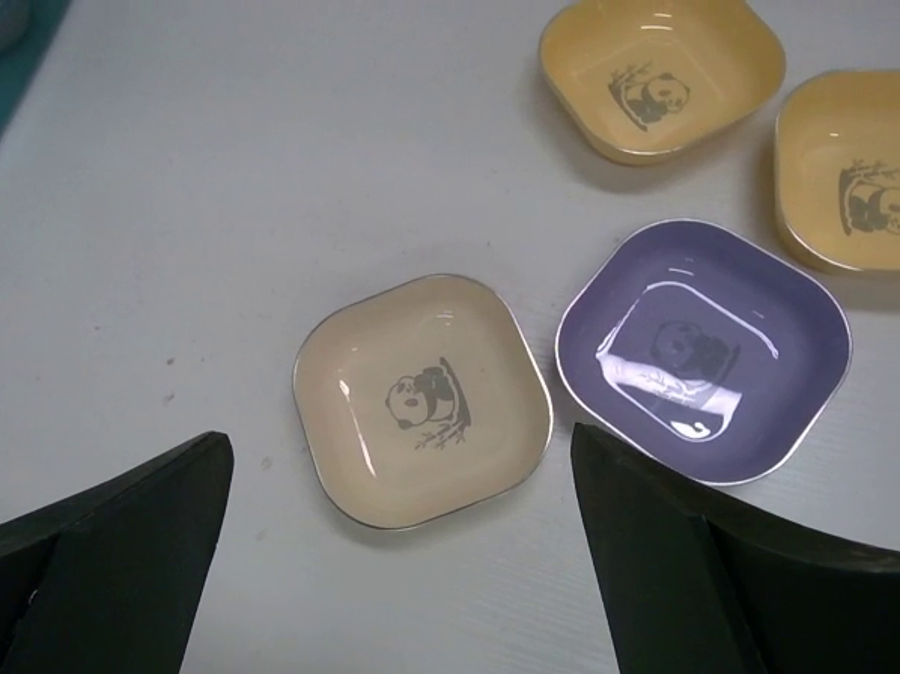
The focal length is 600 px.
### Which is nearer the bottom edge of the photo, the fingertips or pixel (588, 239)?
the fingertips

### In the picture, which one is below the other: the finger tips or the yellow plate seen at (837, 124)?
the finger tips

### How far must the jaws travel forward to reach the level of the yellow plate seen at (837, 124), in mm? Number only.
292

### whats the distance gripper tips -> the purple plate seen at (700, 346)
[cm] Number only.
28.5

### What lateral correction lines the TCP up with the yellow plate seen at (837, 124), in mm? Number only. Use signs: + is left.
-284

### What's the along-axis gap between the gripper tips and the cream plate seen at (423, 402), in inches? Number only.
5.8

